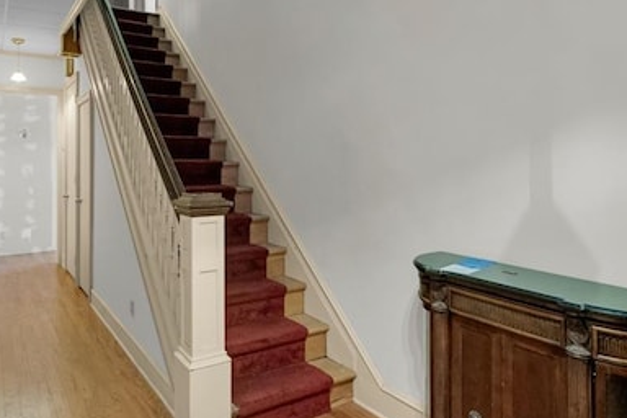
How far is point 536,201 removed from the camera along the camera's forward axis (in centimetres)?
194

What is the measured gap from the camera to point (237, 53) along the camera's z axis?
12.6 ft

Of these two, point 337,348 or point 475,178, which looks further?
point 337,348

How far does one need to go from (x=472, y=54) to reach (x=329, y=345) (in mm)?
1817

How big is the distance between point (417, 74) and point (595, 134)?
2.84 feet

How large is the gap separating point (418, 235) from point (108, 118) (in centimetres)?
258

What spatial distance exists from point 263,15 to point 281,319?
84.1 inches

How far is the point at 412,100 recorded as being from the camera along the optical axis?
2.39 metres

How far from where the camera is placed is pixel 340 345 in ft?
9.53

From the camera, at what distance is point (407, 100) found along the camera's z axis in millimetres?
2410

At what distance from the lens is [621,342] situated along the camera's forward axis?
1448 millimetres

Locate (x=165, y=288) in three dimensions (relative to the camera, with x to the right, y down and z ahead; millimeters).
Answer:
(-795, 419, 2620)

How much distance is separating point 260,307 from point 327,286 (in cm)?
43

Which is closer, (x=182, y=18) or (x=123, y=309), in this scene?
(x=123, y=309)

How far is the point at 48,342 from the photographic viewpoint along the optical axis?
3.69 meters

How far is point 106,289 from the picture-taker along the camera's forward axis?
411 cm

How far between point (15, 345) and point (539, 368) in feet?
11.7

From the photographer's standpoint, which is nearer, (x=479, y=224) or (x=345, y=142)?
(x=479, y=224)

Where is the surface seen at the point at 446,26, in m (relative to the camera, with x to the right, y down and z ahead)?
(0.60, -0.83, 2.20)

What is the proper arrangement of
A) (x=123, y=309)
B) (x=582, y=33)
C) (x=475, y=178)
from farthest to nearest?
(x=123, y=309)
(x=475, y=178)
(x=582, y=33)

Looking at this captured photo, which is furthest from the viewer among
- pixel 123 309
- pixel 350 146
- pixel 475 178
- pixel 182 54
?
pixel 182 54

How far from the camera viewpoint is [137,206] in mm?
3047

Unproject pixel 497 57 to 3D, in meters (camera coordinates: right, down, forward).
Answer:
(0.76, -0.63, 2.02)
